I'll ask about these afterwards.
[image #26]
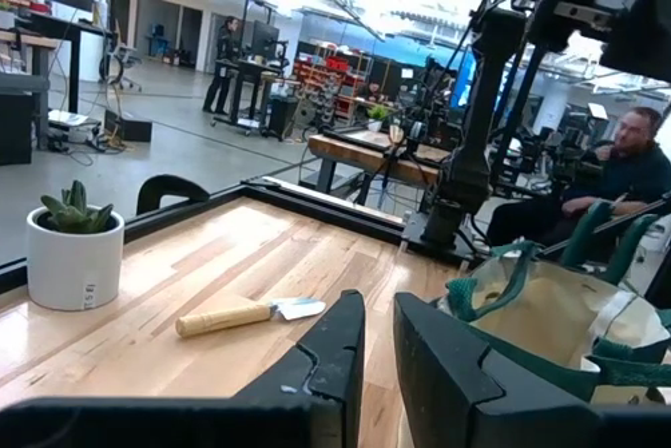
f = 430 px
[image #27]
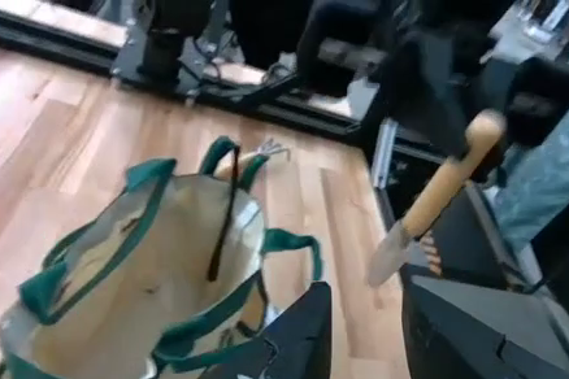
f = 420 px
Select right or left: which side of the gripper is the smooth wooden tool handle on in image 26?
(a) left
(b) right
a
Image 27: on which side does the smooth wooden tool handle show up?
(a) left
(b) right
b
